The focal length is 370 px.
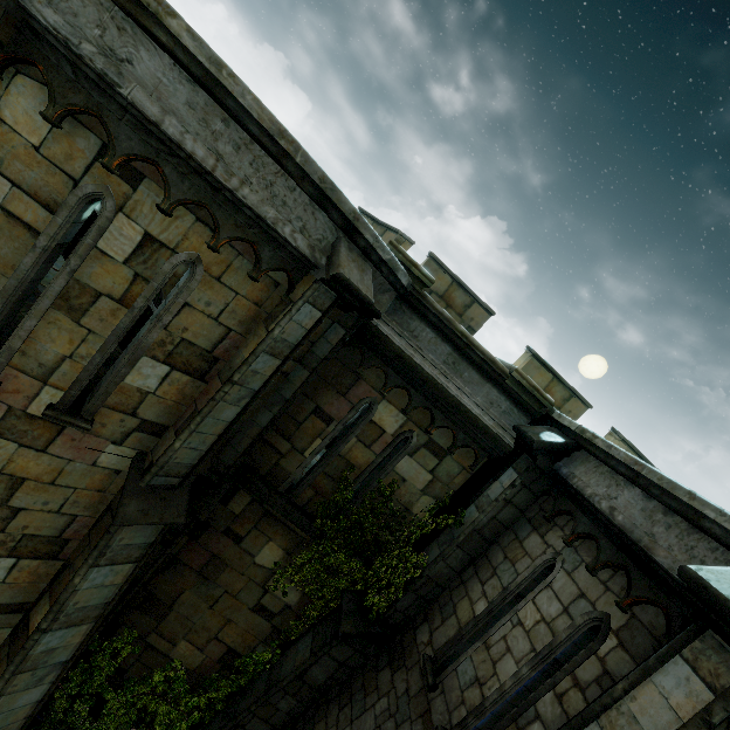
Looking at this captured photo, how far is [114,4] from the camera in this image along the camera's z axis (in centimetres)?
314

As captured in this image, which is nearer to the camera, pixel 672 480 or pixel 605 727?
pixel 605 727

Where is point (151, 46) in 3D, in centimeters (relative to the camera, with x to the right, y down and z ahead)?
(-188, -281, 326)

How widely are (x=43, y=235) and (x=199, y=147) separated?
1.83 metres

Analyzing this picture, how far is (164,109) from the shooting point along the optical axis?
3.44 m

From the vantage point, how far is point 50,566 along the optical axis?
18.0 feet

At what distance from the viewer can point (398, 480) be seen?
7.12 meters

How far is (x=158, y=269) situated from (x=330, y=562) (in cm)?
587

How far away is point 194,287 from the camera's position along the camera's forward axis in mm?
4393

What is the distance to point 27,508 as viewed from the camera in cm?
488

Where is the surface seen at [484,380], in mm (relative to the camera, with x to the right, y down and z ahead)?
(2129, 277, 6671)

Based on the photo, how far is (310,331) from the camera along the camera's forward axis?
5.28m

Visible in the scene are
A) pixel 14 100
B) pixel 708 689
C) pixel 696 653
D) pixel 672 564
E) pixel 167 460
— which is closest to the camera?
pixel 708 689

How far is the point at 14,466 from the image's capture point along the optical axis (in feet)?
15.1

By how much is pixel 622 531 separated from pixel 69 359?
6788 millimetres

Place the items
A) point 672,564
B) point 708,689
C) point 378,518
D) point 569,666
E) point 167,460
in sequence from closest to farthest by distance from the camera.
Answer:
point 708,689 < point 672,564 < point 569,666 < point 167,460 < point 378,518

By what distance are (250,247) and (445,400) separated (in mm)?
3969

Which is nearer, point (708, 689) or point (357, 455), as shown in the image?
point (708, 689)

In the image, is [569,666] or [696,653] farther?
[569,666]

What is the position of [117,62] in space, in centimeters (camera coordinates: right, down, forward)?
(-218, -266, 325)

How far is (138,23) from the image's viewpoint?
3.12 m

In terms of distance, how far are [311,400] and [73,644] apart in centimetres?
518

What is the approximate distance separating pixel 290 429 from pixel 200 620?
418 centimetres
